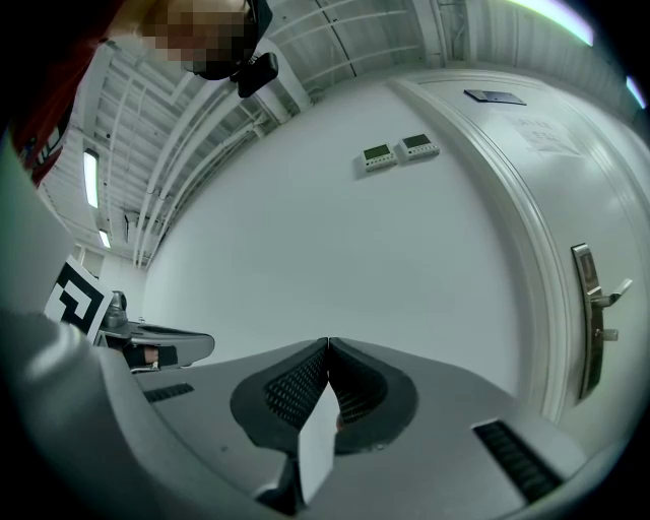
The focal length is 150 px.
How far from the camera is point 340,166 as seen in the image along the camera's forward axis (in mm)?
415

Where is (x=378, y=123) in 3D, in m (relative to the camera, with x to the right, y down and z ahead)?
(0.175, -0.481, 0.411)

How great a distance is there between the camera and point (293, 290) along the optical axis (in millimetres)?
348

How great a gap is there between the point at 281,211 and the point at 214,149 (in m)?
1.049

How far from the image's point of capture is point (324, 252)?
34.4 cm

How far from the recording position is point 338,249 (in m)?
0.330

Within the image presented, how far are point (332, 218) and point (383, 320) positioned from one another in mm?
251

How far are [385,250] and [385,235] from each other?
0.033 meters

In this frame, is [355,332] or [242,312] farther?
[242,312]

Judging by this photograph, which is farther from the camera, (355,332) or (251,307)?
(251,307)

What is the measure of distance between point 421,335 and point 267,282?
0.368 m

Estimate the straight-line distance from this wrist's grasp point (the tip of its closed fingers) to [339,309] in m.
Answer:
0.187

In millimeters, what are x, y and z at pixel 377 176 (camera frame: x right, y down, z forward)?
(124, -214, 345)

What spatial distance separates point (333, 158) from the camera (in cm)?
43.9

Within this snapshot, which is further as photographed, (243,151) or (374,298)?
(243,151)

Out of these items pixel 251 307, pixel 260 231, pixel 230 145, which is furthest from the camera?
pixel 230 145

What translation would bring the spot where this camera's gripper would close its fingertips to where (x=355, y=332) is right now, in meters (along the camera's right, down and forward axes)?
(0.058, 0.075, 0.153)

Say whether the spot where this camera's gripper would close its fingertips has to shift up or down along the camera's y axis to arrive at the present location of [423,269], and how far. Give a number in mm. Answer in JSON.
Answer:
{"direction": "up", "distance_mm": 39}

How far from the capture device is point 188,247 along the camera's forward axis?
0.884 metres

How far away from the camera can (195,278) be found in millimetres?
656

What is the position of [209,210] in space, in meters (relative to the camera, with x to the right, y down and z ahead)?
(-0.799, -0.345, 0.861)

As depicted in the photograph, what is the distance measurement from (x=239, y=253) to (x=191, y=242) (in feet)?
2.497

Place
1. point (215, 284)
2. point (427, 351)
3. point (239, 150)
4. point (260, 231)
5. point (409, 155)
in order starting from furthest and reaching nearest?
1. point (239, 150)
2. point (215, 284)
3. point (260, 231)
4. point (409, 155)
5. point (427, 351)

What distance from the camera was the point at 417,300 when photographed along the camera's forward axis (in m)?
0.231

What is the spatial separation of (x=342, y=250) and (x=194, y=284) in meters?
0.804

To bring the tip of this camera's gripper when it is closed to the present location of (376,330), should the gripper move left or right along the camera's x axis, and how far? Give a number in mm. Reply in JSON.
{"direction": "right", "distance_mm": 90}

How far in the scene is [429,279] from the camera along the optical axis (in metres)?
0.233
